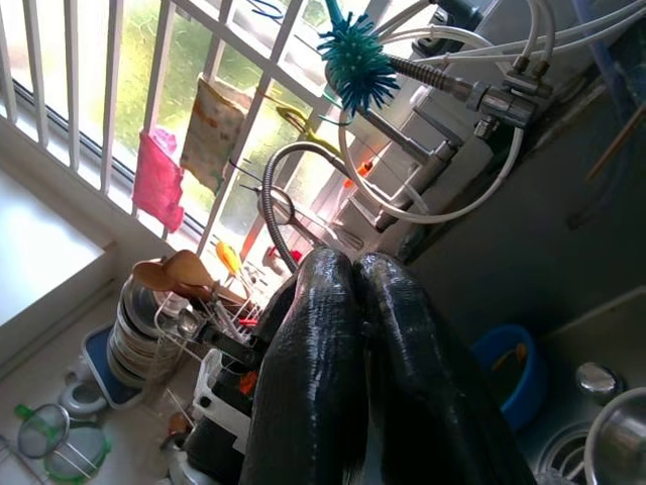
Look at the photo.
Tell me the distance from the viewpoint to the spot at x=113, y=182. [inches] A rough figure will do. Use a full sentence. The distance between the lens and the spot at x=113, y=182 is 40 in.
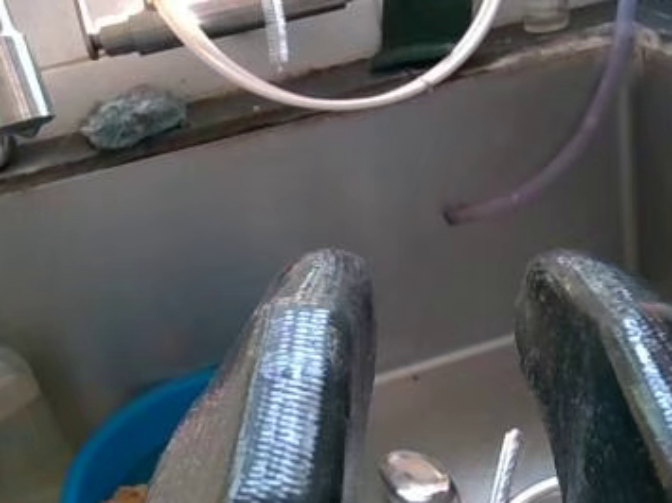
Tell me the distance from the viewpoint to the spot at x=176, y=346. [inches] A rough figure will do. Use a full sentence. The distance between the lens and the spot at x=176, y=346 is 21 in.
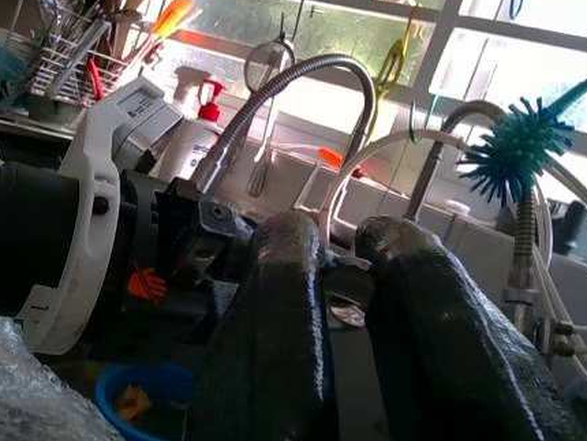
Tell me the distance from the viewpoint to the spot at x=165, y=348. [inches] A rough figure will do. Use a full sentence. The distance between the lens and the spot at x=165, y=348 is 7 in.
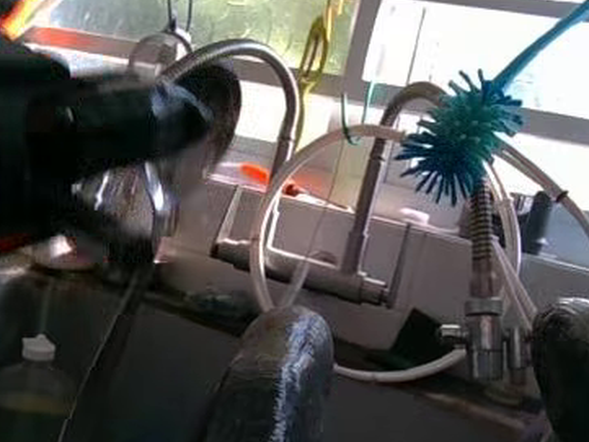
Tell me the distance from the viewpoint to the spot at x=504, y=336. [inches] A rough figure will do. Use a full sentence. The distance between the lens and the spot at x=504, y=336 is 16 in.
